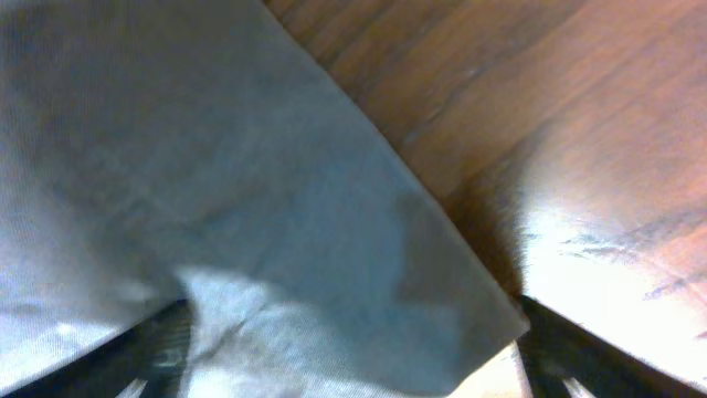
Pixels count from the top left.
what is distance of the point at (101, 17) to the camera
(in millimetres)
72 millimeters
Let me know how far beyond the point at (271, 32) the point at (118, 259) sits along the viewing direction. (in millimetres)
20 millimeters
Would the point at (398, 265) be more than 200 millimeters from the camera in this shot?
Nope
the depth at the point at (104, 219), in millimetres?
88 millimeters
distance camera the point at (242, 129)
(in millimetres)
79 millimeters
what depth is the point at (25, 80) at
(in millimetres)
78 millimeters
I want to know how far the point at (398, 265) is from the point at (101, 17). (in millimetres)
84 millimeters
